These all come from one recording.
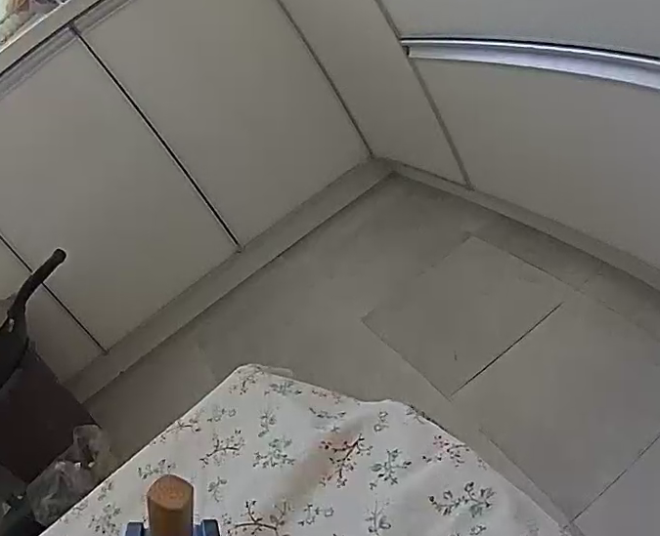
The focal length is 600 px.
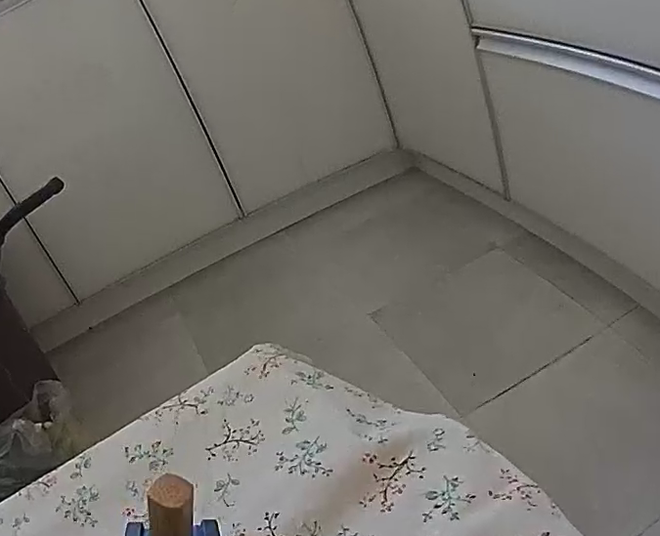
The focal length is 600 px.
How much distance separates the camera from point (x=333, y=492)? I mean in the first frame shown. approximately 52.5 centimetres
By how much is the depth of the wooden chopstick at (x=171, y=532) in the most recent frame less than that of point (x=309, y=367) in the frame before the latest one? 102.3 centimetres
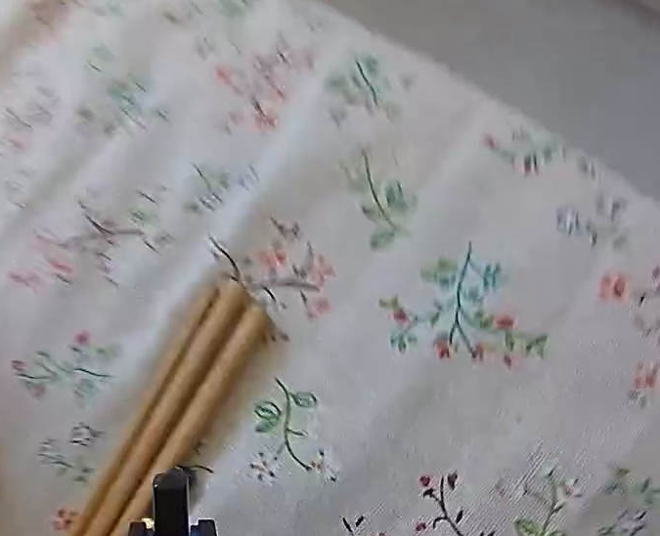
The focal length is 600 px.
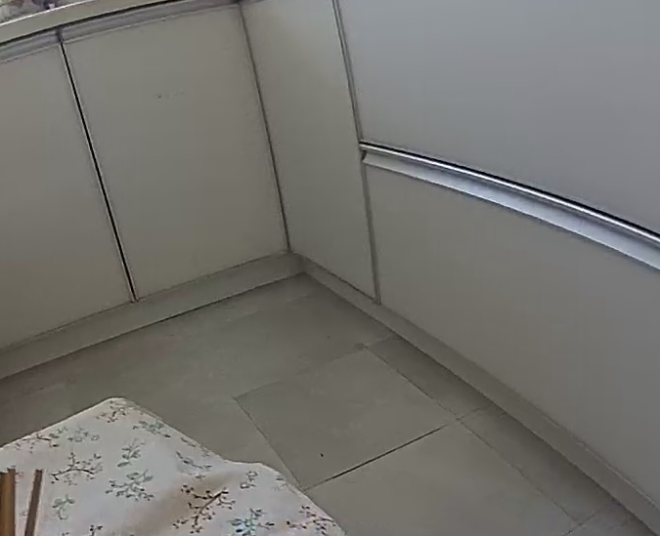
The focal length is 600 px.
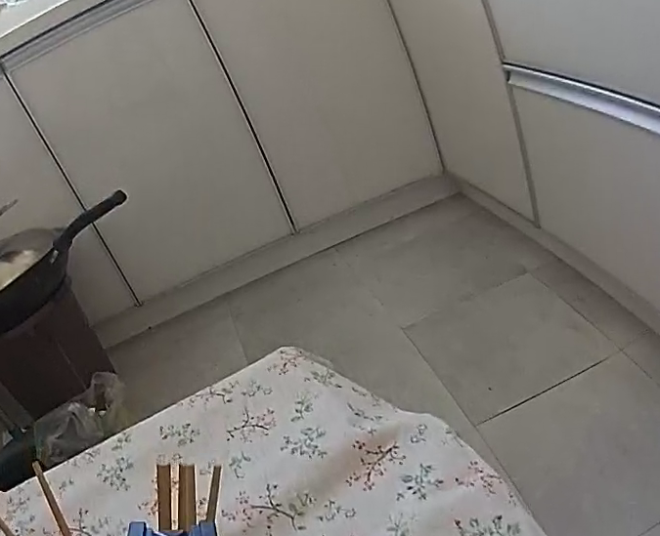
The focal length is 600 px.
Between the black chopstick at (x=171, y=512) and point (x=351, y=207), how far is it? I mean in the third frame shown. approximately 15.2 centimetres
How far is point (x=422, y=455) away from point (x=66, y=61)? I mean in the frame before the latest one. approximately 102.2 centimetres
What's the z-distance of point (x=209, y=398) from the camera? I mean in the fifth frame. approximately 67.6 centimetres
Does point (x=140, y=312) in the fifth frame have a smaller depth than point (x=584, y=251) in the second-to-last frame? no
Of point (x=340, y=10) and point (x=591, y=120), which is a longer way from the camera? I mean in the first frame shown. point (x=340, y=10)
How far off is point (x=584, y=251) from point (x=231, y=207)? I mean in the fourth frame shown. approximately 90.8 centimetres
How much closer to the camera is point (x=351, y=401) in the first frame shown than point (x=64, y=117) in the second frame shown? 41.6 centimetres
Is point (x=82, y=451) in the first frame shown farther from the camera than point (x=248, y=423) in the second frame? yes
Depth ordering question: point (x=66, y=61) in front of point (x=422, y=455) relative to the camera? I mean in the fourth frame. no
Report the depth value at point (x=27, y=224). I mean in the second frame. approximately 110.5 centimetres
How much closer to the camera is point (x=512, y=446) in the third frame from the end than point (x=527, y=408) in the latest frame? 71.1 centimetres
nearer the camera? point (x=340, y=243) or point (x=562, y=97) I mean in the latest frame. point (x=562, y=97)
